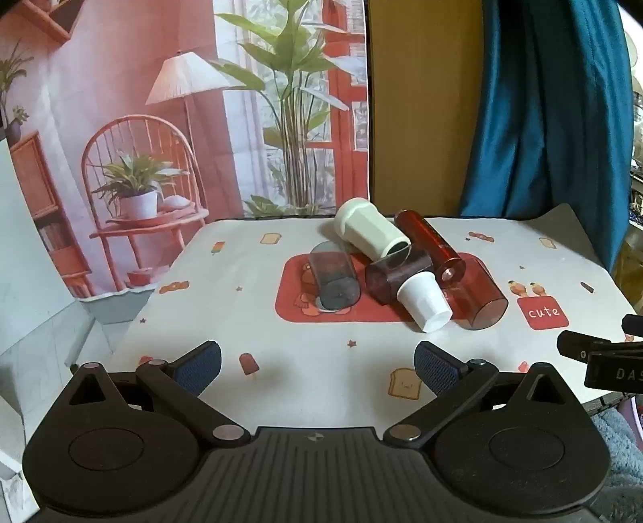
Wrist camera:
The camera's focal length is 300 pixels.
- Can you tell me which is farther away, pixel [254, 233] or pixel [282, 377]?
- Pixel [254, 233]
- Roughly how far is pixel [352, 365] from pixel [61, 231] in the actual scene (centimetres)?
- 106.9 centimetres
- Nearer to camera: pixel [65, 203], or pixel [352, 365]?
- Pixel [352, 365]
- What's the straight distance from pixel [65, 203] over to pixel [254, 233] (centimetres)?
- 72.6 centimetres
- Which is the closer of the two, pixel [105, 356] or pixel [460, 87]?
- Pixel [460, 87]
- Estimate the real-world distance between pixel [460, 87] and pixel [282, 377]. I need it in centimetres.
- 66.3 centimetres
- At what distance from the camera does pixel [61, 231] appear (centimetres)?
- 76.9 centimetres
